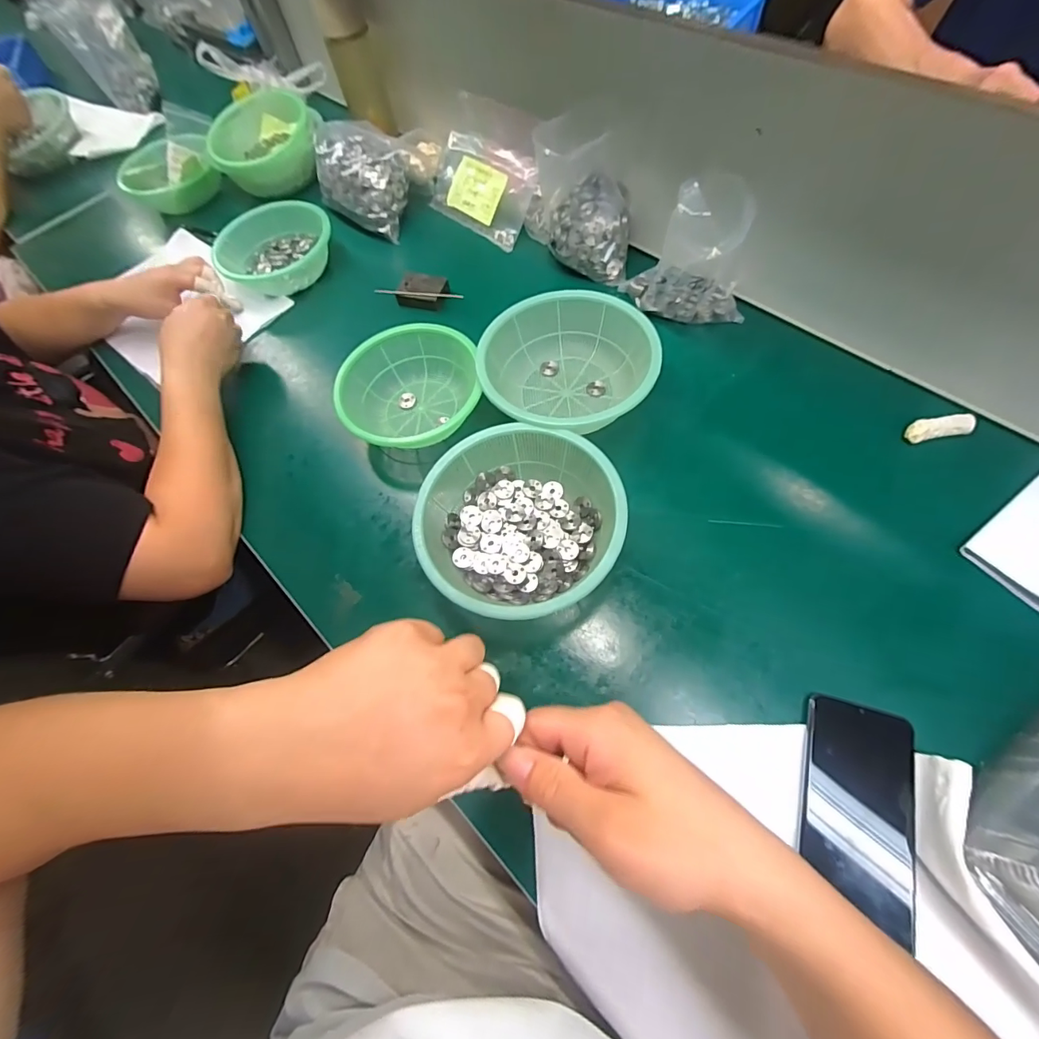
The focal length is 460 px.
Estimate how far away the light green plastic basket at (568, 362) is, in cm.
50.2
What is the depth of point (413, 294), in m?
0.61
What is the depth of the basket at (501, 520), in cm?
43.1
